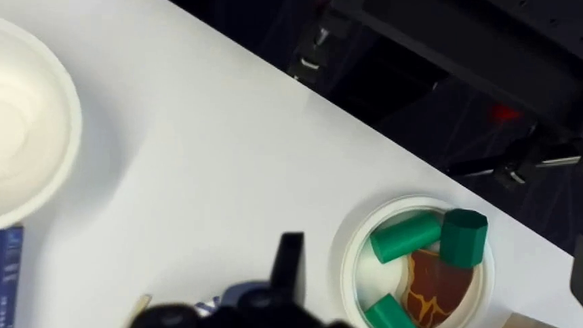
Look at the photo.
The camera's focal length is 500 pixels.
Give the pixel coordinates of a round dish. (x=347, y=274)
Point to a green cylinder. (x=407, y=236)
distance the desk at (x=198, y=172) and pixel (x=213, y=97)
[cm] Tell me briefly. As the crow flies, the desk at (x=198, y=172) to pixel (x=213, y=97) is 6.7 cm.
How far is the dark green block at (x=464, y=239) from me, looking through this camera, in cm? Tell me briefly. The dark green block at (x=464, y=239) sits 42.3 cm from the camera.
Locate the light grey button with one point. The camera can't see the light grey button from here.
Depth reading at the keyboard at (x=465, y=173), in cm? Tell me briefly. The camera can't see the keyboard from here.
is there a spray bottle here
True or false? False.
